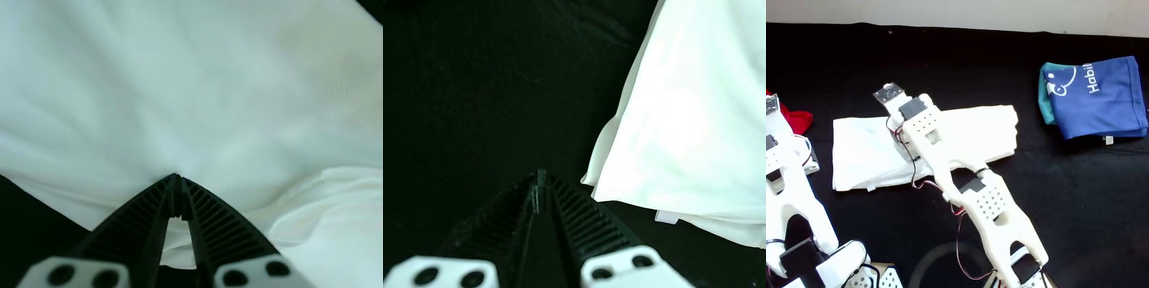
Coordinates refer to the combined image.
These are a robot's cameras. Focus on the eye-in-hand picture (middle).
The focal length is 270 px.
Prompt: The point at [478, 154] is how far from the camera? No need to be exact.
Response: I'd estimate 174 mm.

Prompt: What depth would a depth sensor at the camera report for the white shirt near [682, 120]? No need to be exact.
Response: I'd estimate 168 mm.

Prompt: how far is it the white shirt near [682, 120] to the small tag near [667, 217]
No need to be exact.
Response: approx 67 mm

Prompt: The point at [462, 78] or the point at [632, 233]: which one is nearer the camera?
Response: The point at [632, 233] sits closer.

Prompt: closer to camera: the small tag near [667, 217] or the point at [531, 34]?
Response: The point at [531, 34] is nearer.

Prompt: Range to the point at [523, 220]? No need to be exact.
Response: It's about 99 mm away.

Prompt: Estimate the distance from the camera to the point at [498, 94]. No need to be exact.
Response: Depth: 166 mm.

